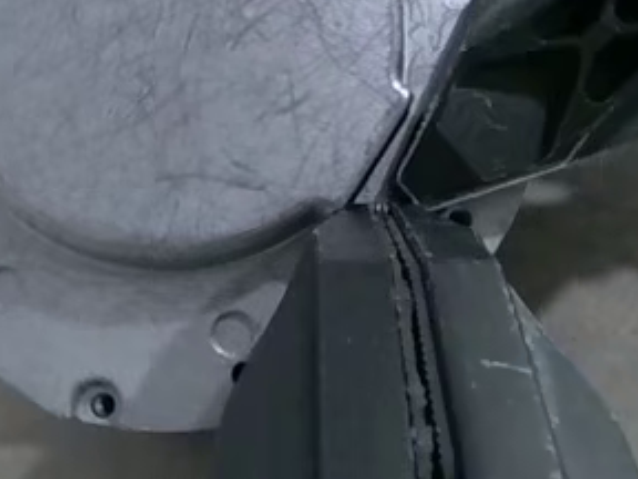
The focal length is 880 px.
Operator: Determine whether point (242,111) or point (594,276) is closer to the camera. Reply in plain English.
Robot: Point (242,111) sits closer.
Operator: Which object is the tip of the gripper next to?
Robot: The scratched grey metal part
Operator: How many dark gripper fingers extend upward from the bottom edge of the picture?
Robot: Two
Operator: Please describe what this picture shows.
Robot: The picture shows a close view of a scratched grey metal part with a raised rounded section and a flange with holes, with dark gripper fingers in front of it and a black ribbed piece at the upper right.
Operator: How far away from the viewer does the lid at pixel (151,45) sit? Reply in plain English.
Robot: 111 mm or so.
